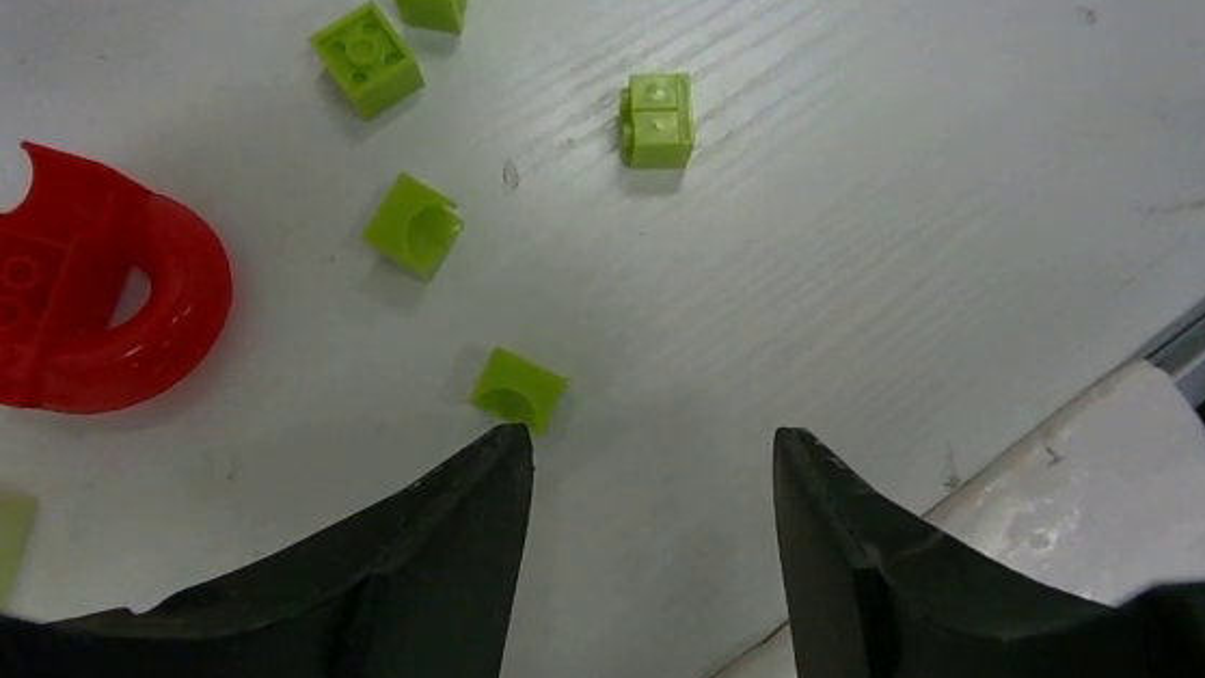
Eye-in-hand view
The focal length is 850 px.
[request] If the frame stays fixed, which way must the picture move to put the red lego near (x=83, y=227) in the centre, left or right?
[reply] right
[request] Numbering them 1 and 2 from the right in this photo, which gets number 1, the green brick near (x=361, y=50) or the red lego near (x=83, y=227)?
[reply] the green brick
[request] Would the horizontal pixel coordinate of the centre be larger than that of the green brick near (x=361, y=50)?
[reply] yes
